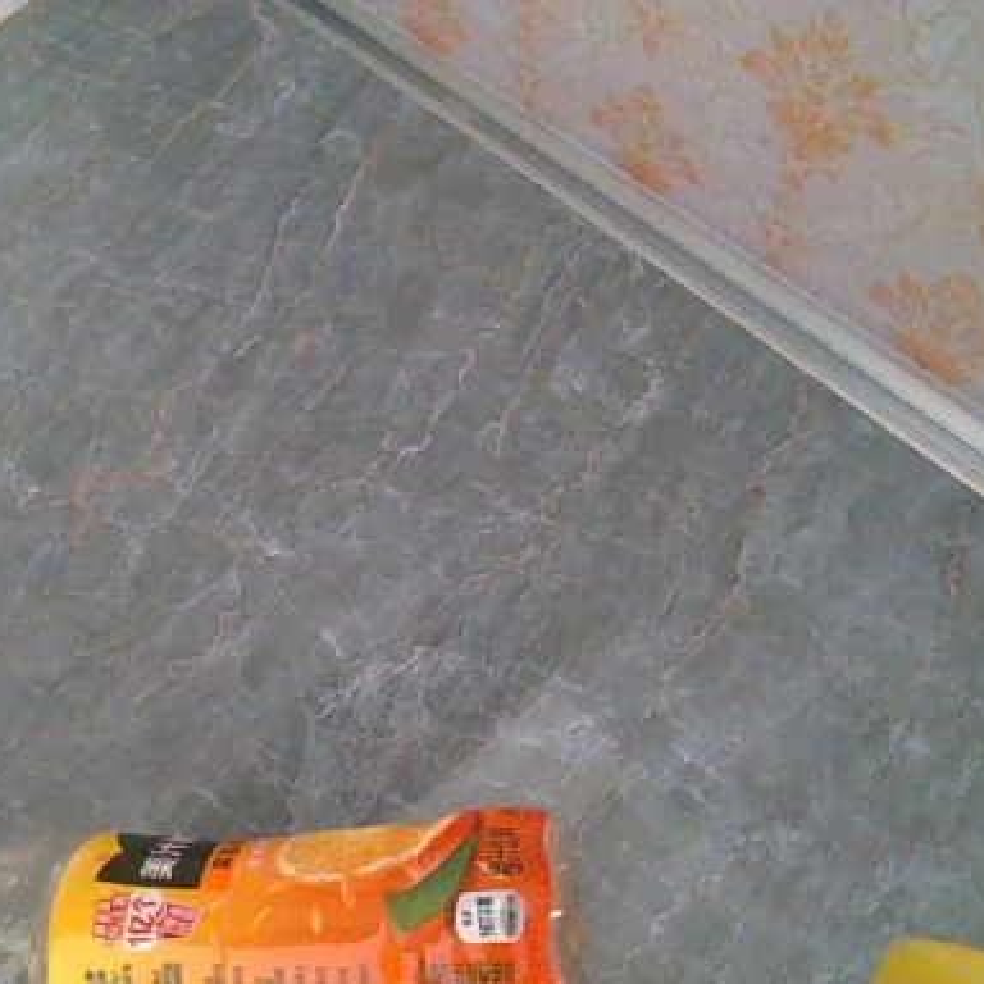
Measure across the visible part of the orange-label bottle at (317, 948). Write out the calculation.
Real size ~ 12.3 cm
Opposite edges: (49, 948), (570, 948)
Size in pixels = 570 - 49 = 521 px
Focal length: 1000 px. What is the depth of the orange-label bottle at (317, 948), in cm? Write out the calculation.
Distance from the camera = focal length * real size / size in pixels = 1000 * 12.3 / 521 = 23.6 cm
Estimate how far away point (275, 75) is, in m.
0.43
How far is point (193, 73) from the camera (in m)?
0.44
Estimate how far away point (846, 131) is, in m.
0.32
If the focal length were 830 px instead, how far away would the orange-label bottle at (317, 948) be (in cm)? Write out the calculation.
Distance from the camera = focal length * real size / size in pixels = 830 * 12.3 / 521 = 19.6 cm
